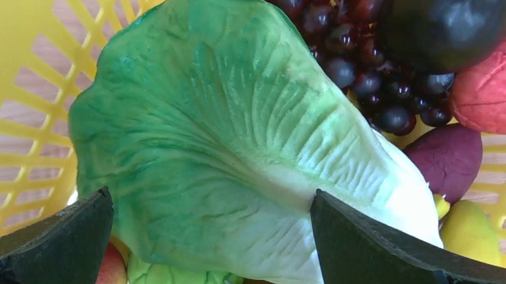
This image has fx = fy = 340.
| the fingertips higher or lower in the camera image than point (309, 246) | higher |
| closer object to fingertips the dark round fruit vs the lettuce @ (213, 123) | lettuce |
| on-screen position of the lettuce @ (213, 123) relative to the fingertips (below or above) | above |
